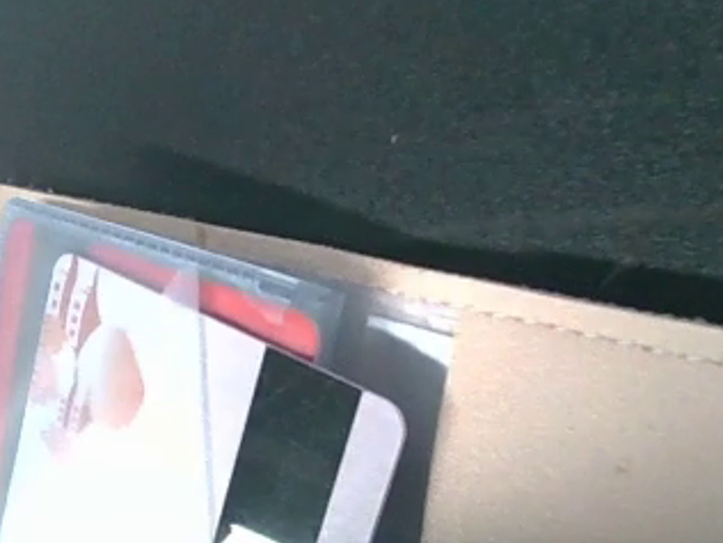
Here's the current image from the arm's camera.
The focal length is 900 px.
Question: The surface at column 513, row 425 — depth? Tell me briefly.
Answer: Its depth is about 3.5 inches.

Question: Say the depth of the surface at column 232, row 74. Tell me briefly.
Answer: The depth is 4.8 inches.

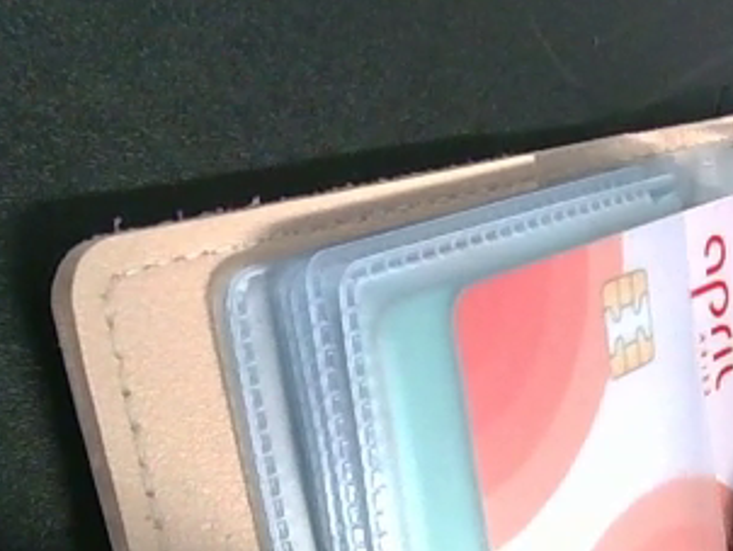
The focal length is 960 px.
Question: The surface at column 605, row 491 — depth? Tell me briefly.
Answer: Its depth is about 4.3 inches.

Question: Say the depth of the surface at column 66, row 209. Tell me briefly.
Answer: The depth is 3.2 inches.

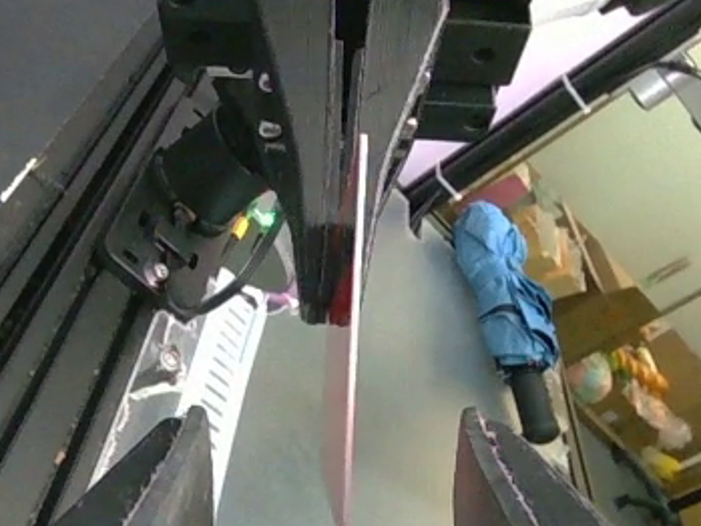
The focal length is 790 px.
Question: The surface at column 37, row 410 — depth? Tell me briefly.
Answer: Its depth is about 13.7 inches.

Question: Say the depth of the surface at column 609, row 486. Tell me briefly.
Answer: The depth is 139.4 inches.

